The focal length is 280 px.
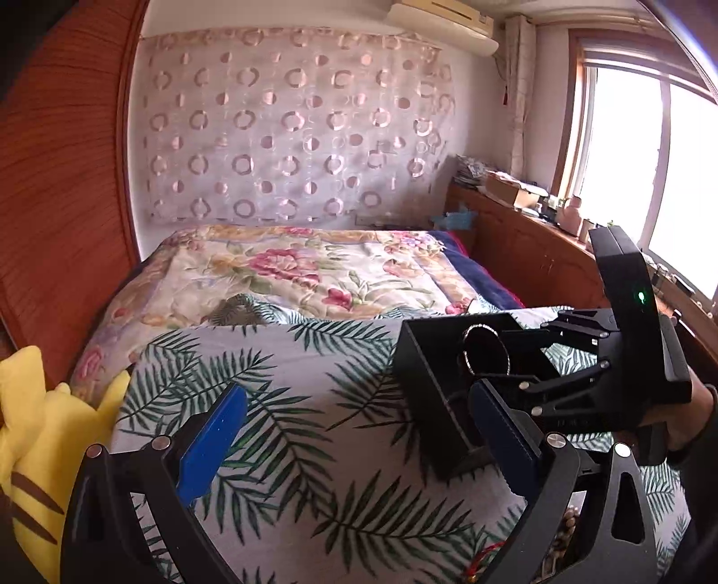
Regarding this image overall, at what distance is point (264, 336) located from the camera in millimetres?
280

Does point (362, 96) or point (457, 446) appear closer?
point (457, 446)

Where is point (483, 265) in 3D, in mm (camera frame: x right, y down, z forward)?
(874, -282, 1780)

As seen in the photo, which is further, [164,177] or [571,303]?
[164,177]

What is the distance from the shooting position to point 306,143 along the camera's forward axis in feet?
5.321

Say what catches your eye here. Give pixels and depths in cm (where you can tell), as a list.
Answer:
- floral quilt [291, 269]: 99.8 cm
- bangle [487, 329]
- yellow plush toy [32, 449]
- cluttered wooden sill [540, 220]: 137.1 cm
- red cord [482, 556]

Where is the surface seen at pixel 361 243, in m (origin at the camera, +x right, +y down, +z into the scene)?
(0.015, -0.286, 1.247)

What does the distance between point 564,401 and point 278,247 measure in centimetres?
114.5

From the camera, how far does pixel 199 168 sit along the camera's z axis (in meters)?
1.494

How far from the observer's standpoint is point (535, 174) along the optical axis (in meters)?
1.599

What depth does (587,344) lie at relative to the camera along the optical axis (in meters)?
0.164

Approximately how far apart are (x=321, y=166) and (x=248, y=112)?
2.163 feet

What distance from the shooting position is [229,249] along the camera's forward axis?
1053 mm

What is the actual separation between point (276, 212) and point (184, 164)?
0.794 metres

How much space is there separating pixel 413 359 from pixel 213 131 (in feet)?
6.411

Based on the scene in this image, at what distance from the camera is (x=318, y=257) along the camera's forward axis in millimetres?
1102

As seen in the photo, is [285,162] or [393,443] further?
[285,162]

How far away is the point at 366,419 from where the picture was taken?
0.702ft
